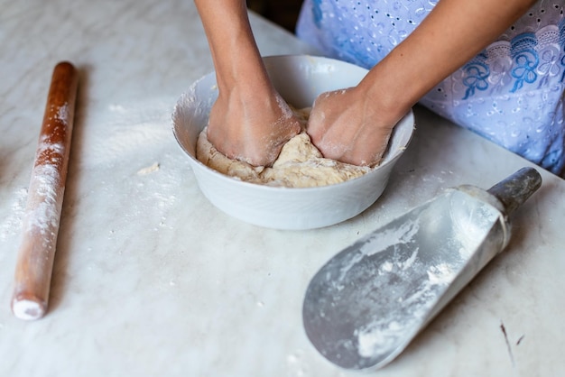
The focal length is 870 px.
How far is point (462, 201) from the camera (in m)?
0.942
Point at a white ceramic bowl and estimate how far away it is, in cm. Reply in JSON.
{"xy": [286, 199], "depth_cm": 93.6}
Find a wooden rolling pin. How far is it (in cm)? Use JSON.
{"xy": [46, 197], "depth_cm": 101.1}
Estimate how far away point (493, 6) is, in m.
0.861
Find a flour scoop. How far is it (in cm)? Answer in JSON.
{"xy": [409, 272], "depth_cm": 92.9}
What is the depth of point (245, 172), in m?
1.018
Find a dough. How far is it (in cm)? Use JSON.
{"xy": [286, 166], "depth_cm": 102.8}
